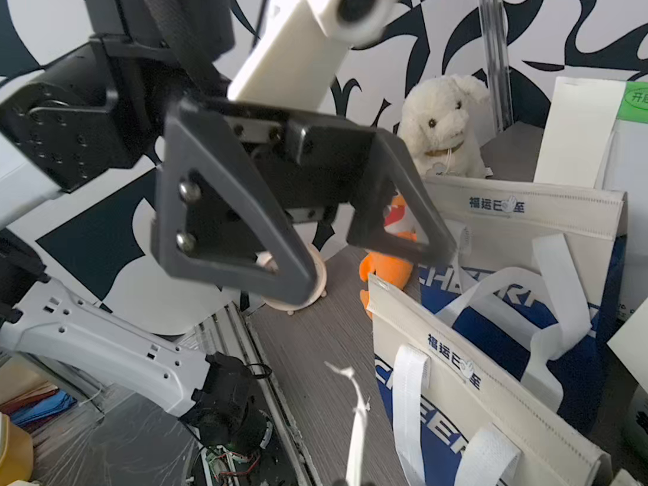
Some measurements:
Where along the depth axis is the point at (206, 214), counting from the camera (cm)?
17.5 cm
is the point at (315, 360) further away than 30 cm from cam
yes
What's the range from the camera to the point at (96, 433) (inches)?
28.8 in
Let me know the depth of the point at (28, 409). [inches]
32.6 in
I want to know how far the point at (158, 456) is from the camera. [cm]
63.4 cm
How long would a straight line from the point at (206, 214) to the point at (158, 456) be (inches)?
23.6 in
